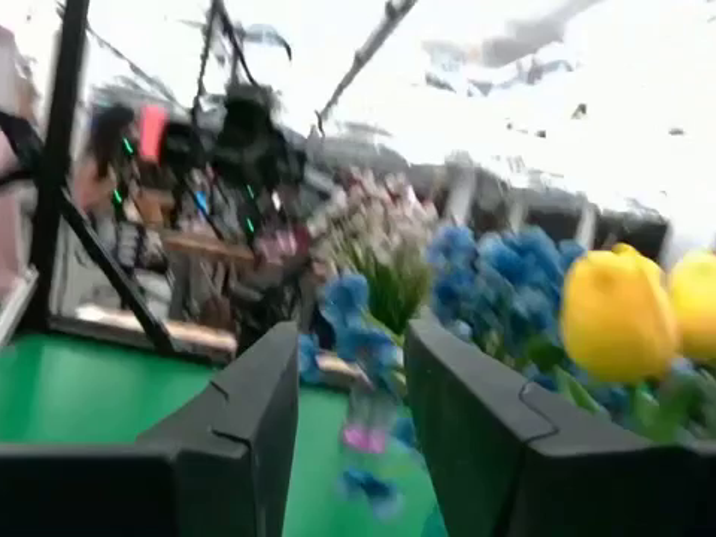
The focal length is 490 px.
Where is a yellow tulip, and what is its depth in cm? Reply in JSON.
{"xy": [618, 325], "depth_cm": 16.1}
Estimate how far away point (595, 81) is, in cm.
431.9
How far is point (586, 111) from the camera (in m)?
4.45
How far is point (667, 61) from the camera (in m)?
3.78
